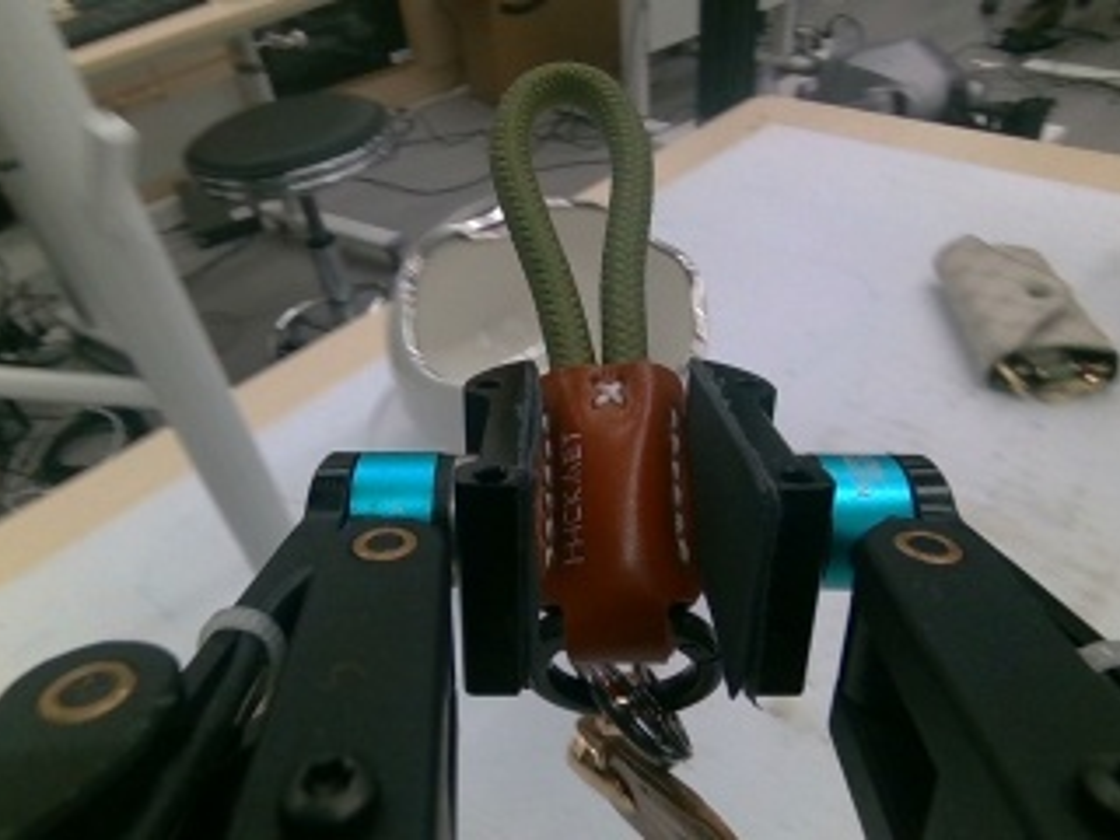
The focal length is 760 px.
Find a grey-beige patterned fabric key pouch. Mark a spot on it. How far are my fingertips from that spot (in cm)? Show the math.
Where the fingertips would meet: at (611, 470), depth ≈ 11.4 cm
Grey-beige patterned fabric key pouch: at (1044, 351), depth ≈ 36.9 cm
Ahead = object depth − fingertip depth = 36.9 − 11.4 = 25.5 cm
Right of the fingertips ≈ 23.4 cm
Down from the fingertips ≈ -4.1 cm
Straight-line distance = √(ahead² + right² + down²) = √(25.5² + 23.4² + (-4.1)²) = 34.9 cm
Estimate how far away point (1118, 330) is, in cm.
41.2
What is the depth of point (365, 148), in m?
1.139
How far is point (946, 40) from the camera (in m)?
2.749
